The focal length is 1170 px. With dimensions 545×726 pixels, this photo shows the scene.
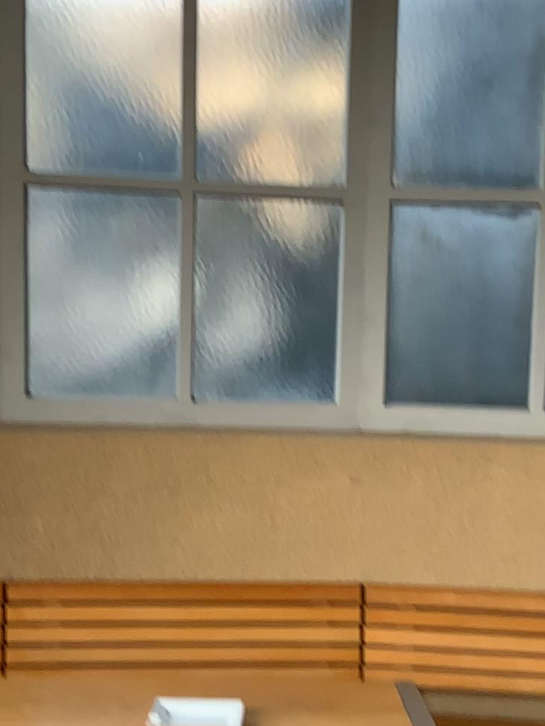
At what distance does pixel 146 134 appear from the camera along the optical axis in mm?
3714

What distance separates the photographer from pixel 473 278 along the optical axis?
12.3 feet

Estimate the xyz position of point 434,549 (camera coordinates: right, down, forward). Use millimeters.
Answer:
(504, 582, 3608)

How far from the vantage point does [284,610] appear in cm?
357

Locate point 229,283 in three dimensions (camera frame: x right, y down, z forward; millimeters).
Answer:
(-136, -251, 3768)

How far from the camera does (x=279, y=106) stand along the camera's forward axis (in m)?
3.74

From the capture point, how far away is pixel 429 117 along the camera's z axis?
12.3 ft

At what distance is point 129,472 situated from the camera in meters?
3.63

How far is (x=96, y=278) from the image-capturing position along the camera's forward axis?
3738 mm

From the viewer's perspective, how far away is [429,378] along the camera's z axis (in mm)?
3773

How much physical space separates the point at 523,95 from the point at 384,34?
0.47 m

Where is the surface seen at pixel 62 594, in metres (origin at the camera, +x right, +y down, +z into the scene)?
(-0.63, 0.70, 3.54)

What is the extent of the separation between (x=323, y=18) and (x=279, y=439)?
1317mm

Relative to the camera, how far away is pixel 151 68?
3686 millimetres
